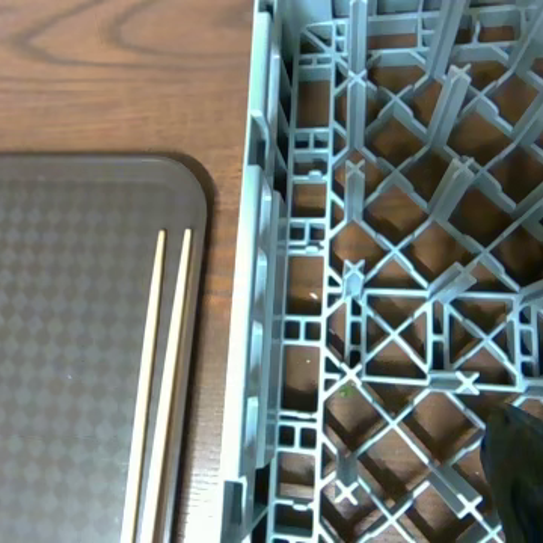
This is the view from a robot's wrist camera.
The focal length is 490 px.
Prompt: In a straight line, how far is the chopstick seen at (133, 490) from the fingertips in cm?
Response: 27.5

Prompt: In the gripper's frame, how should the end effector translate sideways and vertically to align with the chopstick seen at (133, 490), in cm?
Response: 7.0 left, 20.6 down

